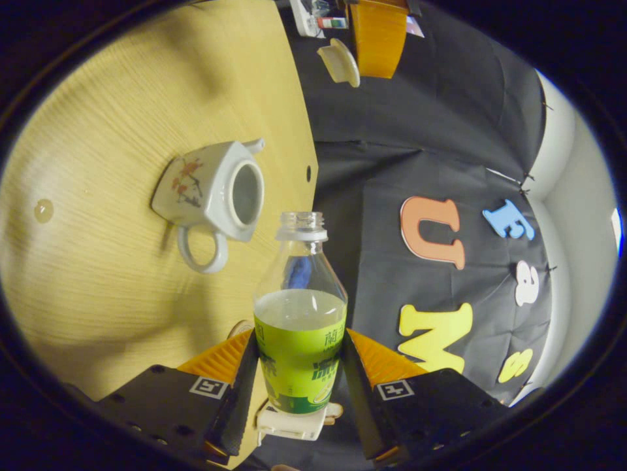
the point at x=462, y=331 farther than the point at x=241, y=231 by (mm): 429
